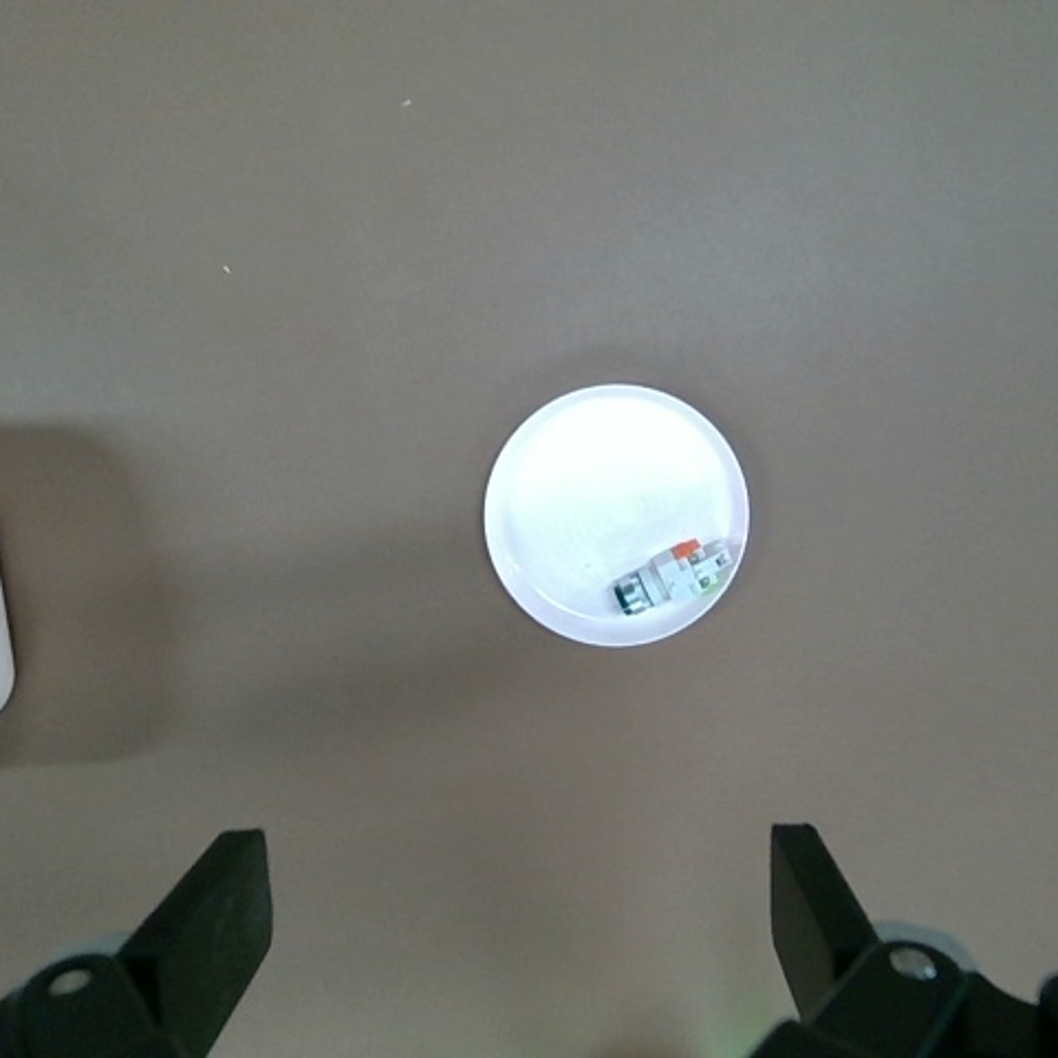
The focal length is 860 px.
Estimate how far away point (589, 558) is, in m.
0.612
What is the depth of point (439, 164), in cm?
57.1
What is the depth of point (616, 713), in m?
0.634
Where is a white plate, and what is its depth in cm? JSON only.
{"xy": [571, 497], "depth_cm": 60.4}
